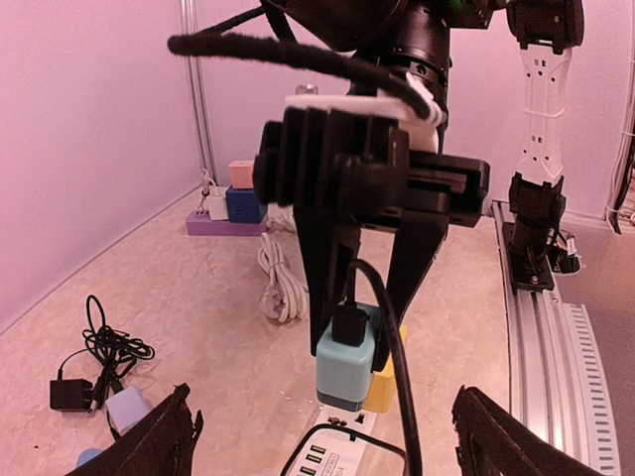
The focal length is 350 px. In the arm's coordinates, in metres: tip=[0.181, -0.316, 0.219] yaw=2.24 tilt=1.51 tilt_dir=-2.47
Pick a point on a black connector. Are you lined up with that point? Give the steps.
Black connector: at (71, 396)
Going straight down, the gripper lands: below the picture
Gap right in the picture: about -0.282 m
Gap up in the picture: about 0.113 m
Picture right, in the arm's axes = (cos(yaw), sin(yaw)) = (cos(2.24), sin(2.24)) = (-0.620, 0.784)
Picture up, in the arm's axes = (-sin(yaw), cos(yaw)) = (-0.784, -0.620)
Move = gap right * picture right + gap up * picture up = -0.282 * (-0.620, 0.784) + 0.113 * (-0.784, -0.620) = (0.086, -0.291) m
Goal = tip + move = (0.181, -0.316) + (0.086, -0.291) = (0.267, -0.607) m
Distance to move = sqrt(0.086^2 + (-0.291)^2) = 0.303 m
Lined up (within 0.02 m)? 0.303 >= 0.02, so no
